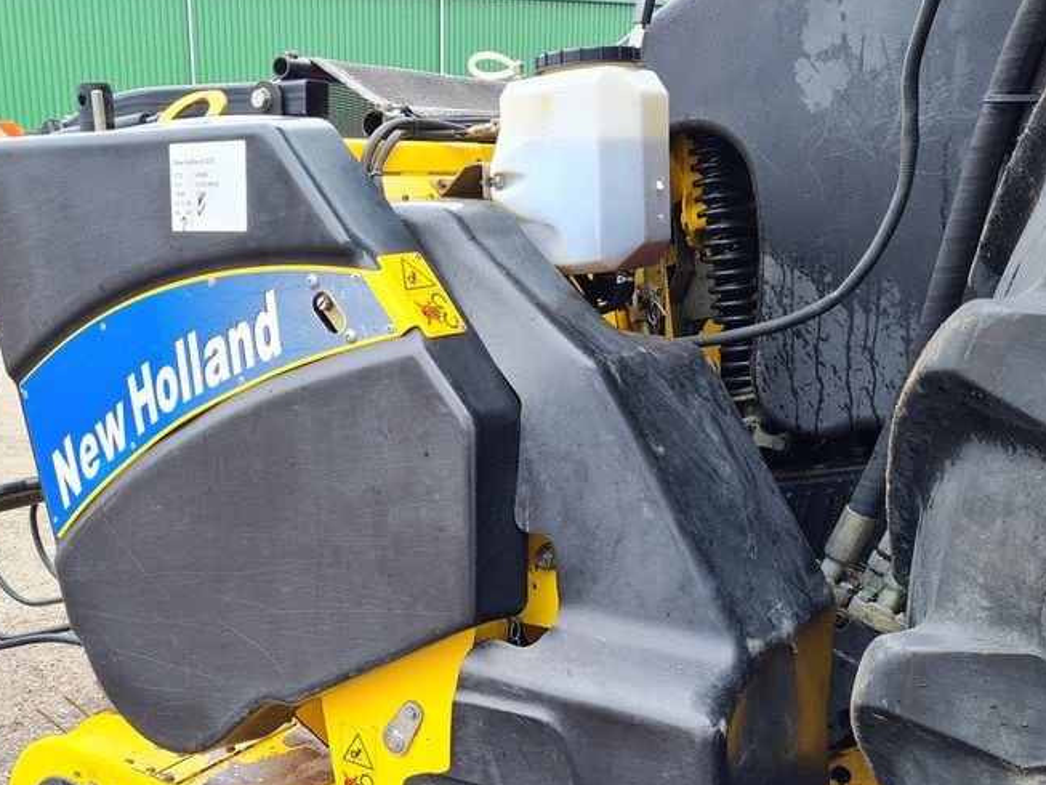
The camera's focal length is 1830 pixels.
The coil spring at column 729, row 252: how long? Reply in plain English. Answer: The estimate for the length of the coil spring at column 729, row 252 is 44 centimeters.
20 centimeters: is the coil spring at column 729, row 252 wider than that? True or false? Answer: False.
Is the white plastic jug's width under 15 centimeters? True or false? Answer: False.
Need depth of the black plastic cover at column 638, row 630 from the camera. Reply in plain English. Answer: The z-distance from the camera to the black plastic cover at column 638, row 630 is 238 centimeters.
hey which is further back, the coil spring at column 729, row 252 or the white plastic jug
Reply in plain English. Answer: Checking the coil spring at column 729, row 252 against the white plastic jug, the farther from the camera turns out to be the coil spring.
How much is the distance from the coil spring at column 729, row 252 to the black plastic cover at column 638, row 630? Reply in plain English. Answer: The black plastic cover at column 638, row 630 lies at a distance from the coil spring at column 729, row 252 of about 94 centimeters.
